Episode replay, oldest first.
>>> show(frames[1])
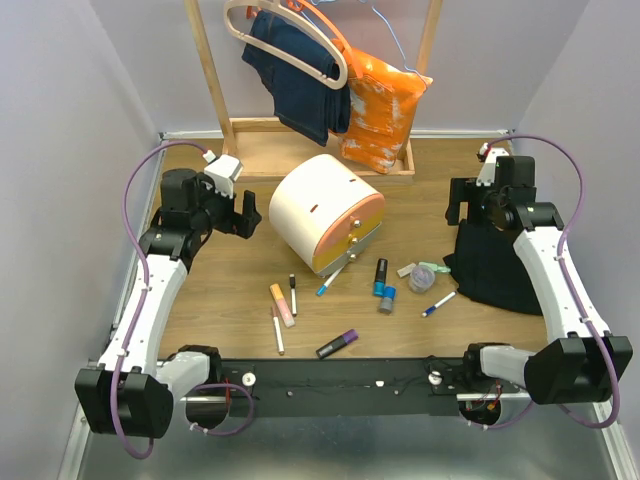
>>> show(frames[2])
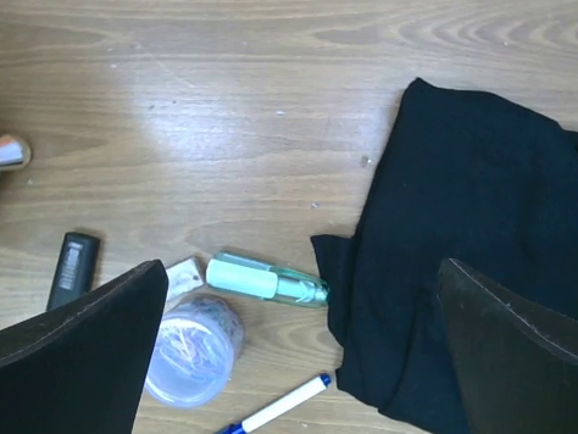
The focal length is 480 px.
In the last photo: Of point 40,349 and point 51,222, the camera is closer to point 40,349.
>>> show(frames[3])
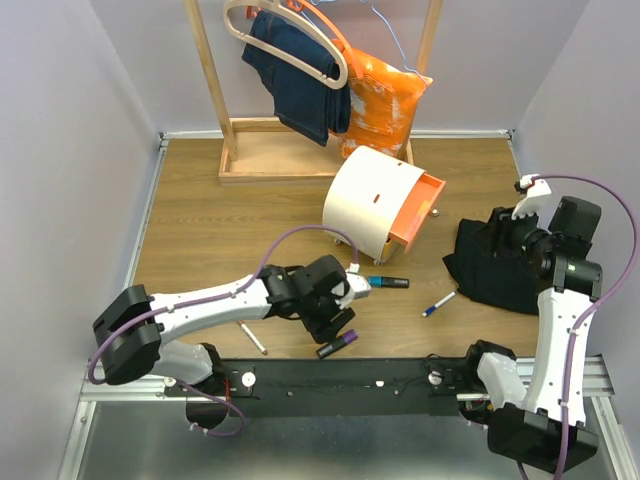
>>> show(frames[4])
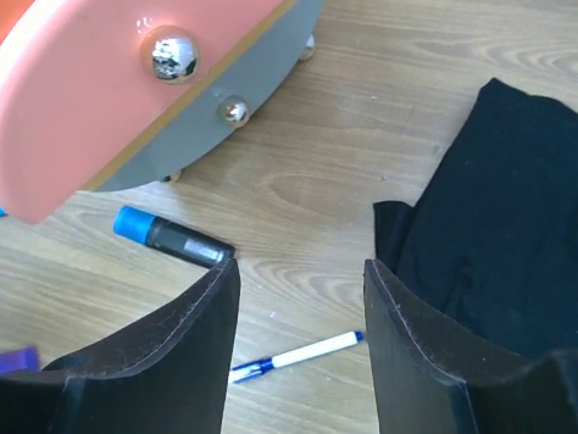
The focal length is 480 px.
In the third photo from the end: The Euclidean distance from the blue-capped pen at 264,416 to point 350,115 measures 22.1 cm.
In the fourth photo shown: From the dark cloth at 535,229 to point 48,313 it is 40.6 cm.
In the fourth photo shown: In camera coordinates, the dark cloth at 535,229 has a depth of 32.3 cm.
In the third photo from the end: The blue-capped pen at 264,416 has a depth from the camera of 34.4 cm.
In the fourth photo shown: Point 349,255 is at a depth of 37.5 cm.
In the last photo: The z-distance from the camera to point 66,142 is 20.7 cm.
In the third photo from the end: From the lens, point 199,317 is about 30.0 cm away.
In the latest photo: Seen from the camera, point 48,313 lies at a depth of 43.3 cm.
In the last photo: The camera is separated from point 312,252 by 38.3 cm.
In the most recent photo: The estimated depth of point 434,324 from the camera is 9.1 cm.
